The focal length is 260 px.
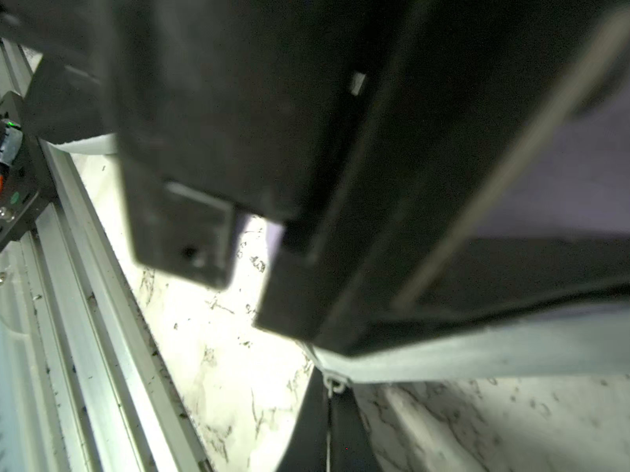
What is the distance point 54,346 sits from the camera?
0.19 metres

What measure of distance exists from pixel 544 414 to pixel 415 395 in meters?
0.04

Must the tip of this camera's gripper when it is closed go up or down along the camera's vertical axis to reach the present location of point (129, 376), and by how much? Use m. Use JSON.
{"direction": "down", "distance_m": 0.027}

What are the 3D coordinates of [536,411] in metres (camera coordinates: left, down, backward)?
(-0.072, 0.053, -0.083)

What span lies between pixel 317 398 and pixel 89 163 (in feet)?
0.91

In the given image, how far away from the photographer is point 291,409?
0.377ft

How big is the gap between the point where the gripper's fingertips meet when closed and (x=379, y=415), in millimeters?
25

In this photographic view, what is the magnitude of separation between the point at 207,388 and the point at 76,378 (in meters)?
0.11

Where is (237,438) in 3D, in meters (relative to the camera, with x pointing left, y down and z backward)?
(0.034, 0.084, -0.122)

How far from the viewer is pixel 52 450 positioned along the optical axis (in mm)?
167

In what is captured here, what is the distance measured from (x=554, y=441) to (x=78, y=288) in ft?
0.89

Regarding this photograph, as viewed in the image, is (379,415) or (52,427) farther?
(52,427)

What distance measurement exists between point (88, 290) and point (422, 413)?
0.736 feet

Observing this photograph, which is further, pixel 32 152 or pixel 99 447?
pixel 32 152

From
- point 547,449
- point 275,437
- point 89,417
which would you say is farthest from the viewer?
point 89,417

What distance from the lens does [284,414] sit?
0.12 meters

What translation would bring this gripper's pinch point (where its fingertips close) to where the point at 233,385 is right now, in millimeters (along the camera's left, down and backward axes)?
(44, 18, -33)

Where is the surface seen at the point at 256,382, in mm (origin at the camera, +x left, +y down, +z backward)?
(27, 62, -125)

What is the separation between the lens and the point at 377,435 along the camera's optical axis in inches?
3.93

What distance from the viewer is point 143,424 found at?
146mm

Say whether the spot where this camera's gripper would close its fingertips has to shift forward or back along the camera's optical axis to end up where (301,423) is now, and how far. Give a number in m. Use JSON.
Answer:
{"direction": "back", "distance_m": 0.028}

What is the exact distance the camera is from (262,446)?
0.381 feet

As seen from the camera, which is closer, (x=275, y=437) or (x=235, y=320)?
(x=275, y=437)

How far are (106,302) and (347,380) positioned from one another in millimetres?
178

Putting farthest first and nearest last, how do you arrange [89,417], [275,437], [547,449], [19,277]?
1. [19,277]
2. [89,417]
3. [275,437]
4. [547,449]

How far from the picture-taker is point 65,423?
0.17 m

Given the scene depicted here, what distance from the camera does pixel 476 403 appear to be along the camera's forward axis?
0.296 feet
